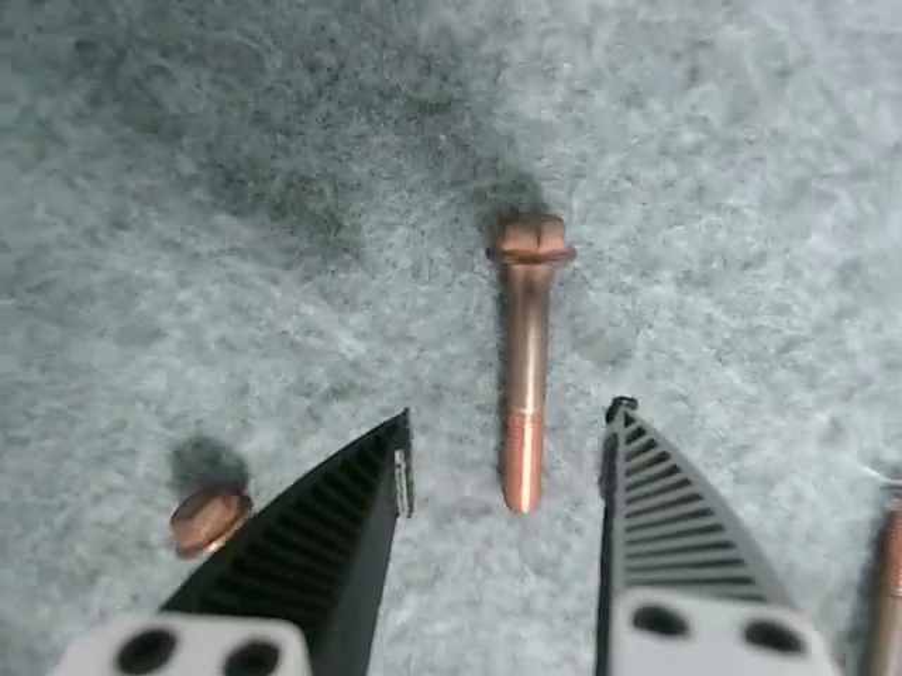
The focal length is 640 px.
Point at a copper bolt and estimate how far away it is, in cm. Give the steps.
Pixel: (523, 364)
Edge pixels: (530, 218), (542, 468)
Apparent span = √((542 − 530)² + (468 − 218)²) = 250 px
Actual span ≈ 6.2 cm
Depth = focal length × actual span / apparent span = 640 × 6.2 / 250 = 15.9 cm
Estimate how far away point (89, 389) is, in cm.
15.1
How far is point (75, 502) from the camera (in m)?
0.157
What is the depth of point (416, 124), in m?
0.145
